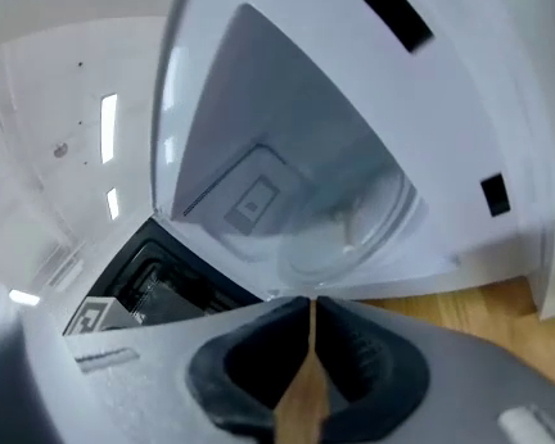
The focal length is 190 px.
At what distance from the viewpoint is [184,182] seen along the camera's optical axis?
0.205m

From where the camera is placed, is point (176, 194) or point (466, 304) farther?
point (176, 194)

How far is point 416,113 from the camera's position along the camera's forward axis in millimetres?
50

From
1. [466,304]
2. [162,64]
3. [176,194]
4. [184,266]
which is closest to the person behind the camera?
[162,64]

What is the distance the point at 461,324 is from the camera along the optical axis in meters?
0.103

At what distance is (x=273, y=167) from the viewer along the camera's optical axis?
43.2 cm

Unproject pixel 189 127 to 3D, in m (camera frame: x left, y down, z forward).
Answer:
(0.059, -0.060, 0.115)

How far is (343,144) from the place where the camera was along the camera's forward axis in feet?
1.102

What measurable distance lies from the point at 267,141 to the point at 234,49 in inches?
14.01

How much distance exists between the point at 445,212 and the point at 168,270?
33.5cm

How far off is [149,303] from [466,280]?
374 millimetres

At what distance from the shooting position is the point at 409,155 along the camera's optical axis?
63mm

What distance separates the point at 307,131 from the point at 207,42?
318 mm

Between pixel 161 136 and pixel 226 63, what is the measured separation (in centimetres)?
8.9

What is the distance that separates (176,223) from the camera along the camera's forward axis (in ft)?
0.938

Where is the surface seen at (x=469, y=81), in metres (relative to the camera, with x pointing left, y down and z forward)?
(-0.057, -0.043, 0.032)

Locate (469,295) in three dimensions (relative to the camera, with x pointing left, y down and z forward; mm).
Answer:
(-153, 67, 109)

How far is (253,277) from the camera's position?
12.71 inches

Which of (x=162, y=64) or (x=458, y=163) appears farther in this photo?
(x=162, y=64)

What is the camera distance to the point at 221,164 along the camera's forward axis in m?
0.331

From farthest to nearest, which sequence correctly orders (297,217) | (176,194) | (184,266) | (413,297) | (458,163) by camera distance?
(297,217), (184,266), (176,194), (413,297), (458,163)

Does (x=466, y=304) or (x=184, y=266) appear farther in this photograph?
(x=184, y=266)

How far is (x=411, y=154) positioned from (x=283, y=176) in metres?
0.390
